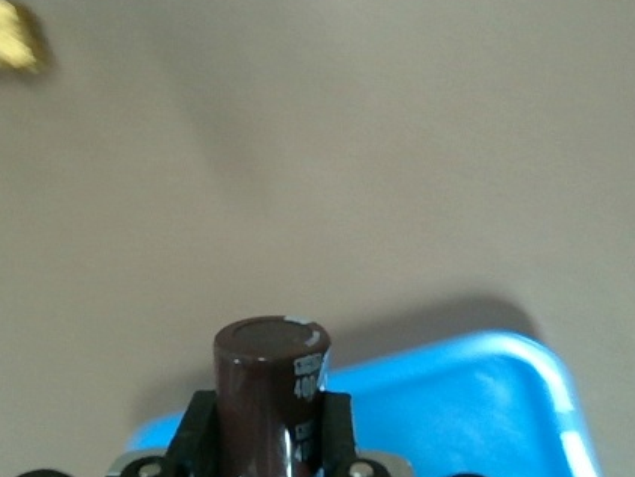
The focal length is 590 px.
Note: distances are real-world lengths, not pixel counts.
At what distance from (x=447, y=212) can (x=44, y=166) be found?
247 mm

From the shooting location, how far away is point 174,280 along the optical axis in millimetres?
362

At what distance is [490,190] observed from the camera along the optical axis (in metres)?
0.327

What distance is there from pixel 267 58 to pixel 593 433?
0.289 m

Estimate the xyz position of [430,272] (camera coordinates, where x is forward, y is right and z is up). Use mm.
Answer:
(340, 65, -20)

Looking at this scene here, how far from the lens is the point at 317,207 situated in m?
0.342

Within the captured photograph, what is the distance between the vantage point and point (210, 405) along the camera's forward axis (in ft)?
0.500

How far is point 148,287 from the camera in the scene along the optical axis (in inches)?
14.39

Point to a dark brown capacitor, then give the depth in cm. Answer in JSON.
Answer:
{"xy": [267, 378], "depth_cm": 14.0}

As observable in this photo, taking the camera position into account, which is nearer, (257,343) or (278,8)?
(257,343)

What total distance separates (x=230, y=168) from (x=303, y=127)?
50 mm

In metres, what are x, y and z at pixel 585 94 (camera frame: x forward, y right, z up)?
(0.311, 0.143, 0.077)

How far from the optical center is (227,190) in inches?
13.66

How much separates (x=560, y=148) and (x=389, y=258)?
11.1 cm

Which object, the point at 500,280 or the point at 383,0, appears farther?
the point at 500,280

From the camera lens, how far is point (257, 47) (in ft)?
1.078

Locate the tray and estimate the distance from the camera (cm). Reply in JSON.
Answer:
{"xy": [483, 400], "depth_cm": 34.8}

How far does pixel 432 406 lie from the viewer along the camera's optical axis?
1.158ft

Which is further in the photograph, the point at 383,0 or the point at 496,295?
the point at 496,295
